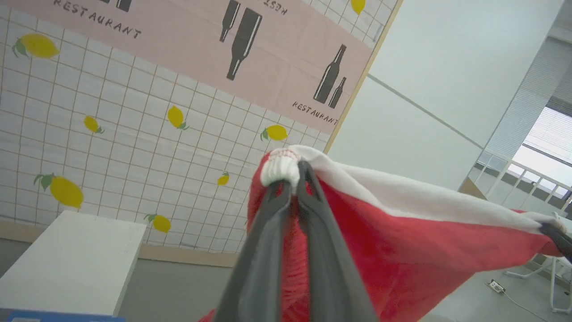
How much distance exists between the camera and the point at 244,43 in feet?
1.854

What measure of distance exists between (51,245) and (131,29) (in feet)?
1.775

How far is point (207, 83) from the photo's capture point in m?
0.574

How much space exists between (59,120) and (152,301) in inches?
21.80

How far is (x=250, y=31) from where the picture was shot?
559 millimetres

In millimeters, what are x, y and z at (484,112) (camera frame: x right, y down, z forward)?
(1147, -230, 1206)

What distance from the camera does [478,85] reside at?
1.111 m

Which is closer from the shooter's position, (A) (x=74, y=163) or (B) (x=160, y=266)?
(A) (x=74, y=163)

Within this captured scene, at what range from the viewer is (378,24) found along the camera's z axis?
2.157 feet

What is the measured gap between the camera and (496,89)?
3.845ft

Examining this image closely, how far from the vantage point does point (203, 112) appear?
59.8cm

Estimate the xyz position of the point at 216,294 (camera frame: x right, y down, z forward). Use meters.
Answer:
(-0.228, 0.480, 0.724)

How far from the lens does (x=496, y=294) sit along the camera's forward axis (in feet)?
5.046

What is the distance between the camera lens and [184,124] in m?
0.594

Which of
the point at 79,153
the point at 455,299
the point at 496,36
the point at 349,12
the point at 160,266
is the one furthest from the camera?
the point at 455,299

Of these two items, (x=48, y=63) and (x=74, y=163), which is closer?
(x=48, y=63)

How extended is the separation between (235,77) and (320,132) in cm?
31.9

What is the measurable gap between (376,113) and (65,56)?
102.3cm

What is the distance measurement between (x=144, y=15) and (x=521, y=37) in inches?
65.83

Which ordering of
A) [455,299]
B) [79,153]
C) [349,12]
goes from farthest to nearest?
[455,299] → [349,12] → [79,153]

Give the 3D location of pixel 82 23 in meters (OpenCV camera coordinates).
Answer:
(-0.438, -0.282, 0.453)

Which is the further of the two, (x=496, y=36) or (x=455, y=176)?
(x=455, y=176)

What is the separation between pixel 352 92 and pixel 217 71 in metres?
0.423
